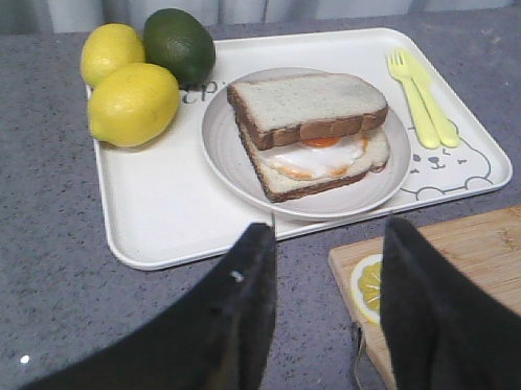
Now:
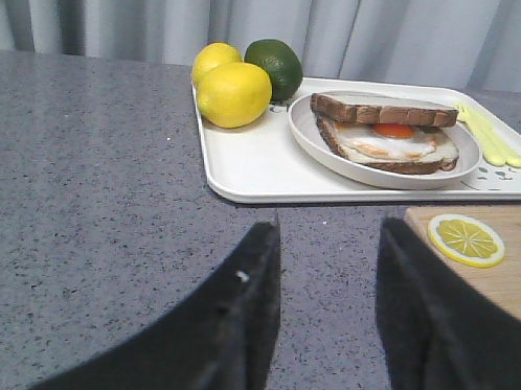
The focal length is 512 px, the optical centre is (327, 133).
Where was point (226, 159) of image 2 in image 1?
[133, 197]
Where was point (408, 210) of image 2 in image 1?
[332, 252]
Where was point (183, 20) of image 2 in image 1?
out of view
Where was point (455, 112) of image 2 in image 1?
[385, 108]
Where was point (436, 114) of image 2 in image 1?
[363, 119]
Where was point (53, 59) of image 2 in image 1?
out of view
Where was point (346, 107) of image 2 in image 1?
[261, 134]
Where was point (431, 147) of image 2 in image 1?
[360, 151]
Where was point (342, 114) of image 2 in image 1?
[257, 141]
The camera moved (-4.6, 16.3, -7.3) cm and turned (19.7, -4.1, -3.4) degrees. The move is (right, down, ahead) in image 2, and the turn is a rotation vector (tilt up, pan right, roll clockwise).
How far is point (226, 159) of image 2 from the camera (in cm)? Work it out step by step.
Match in image 1: (133, 197)
Lens distortion: small
With the camera's turn undone = (133, 197) rotated by (-19.7, 4.1, 3.4) degrees = (147, 375)
Parallax in y = 375 - 159 = 216 px
Pixels from centre = 375 - 133 = 242 px
Depth = (focal length * move down - pixels from centre * move ahead) / parallax = (512 * 16.3 - 242 * (-7.3)) / 216 = (8345.6 - (-1766.6)) / 216 = 10112.2 / 216 = 46.8 cm
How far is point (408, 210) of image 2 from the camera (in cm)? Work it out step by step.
Match in image 1: (332, 252)
Lens distortion: small
With the camera's turn undone = (332, 252) rotated by (-19.7, 4.1, 3.4) degrees = (359, 465)
Parallax in y = 465 - 210 = 255 px
Pixels from centre = 465 - 133 = 332 px
Depth = (focal length * move down - pixels from centre * move ahead) / parallax = (512 * 16.3 - 332 * (-7.3)) / 255 = (8345.6 - (-2423.6)) / 255 = 10769.2 / 255 = 42.2 cm
